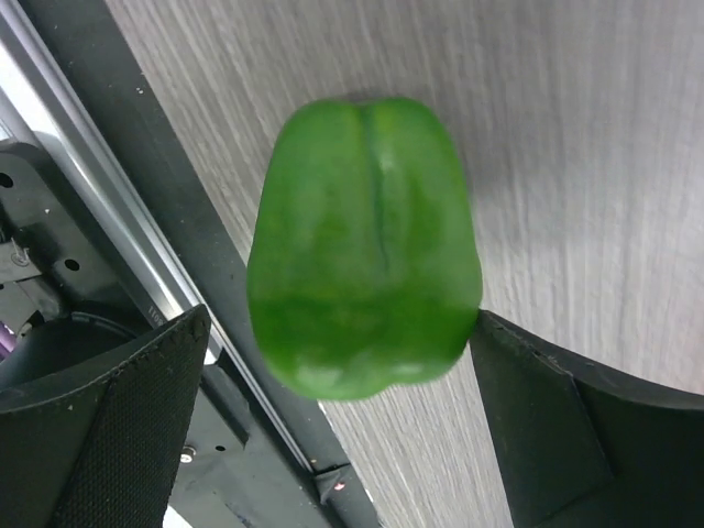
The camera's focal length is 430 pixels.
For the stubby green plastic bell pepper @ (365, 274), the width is 7.0 centimeters.
